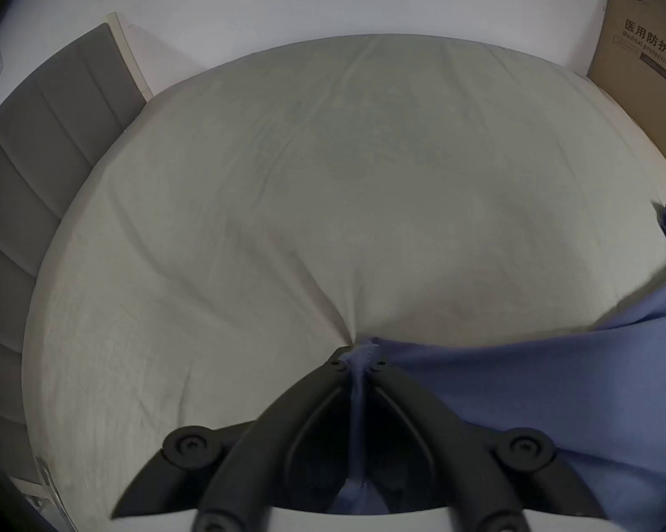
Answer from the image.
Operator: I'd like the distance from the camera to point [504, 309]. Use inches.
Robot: Somewhere near 4.2 inches.
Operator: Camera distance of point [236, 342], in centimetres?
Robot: The depth is 12.6 centimetres.
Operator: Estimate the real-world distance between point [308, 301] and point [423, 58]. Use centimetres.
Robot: Best guess: 42.8 centimetres.
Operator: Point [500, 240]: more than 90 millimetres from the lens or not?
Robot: yes
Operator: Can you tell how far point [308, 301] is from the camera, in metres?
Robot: The camera is 0.130 metres from point [308, 301].
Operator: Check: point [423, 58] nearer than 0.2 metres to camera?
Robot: no
